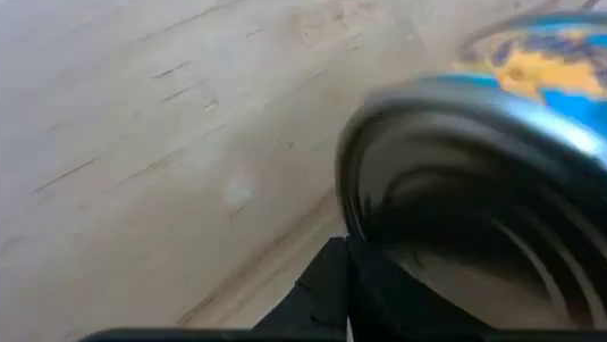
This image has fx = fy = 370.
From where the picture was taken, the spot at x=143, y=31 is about 83 millimeters away.
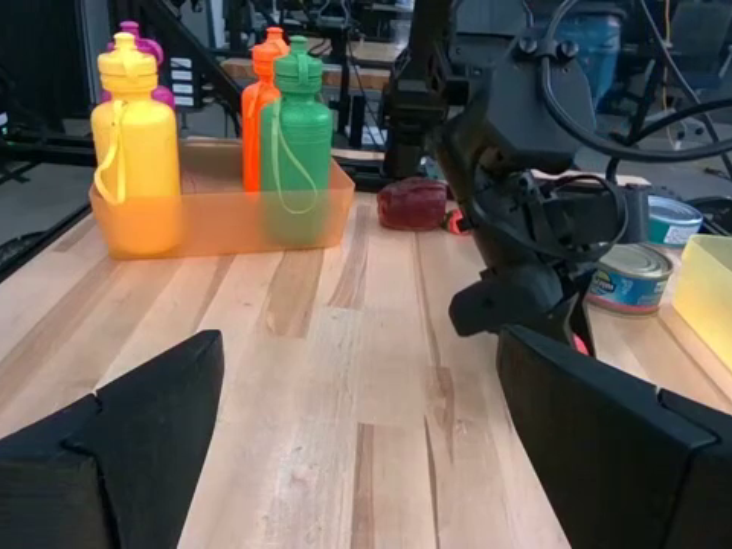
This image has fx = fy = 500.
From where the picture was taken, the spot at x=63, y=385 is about 316 millimeters away.
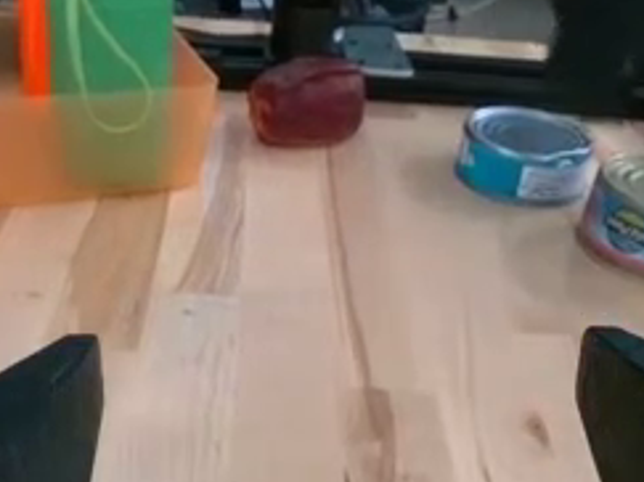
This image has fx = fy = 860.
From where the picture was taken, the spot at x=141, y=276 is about 437 millimeters away.
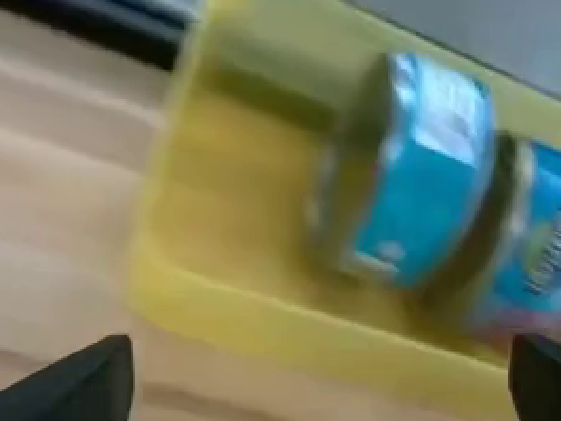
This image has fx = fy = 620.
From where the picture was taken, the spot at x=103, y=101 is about 253 millimeters away.
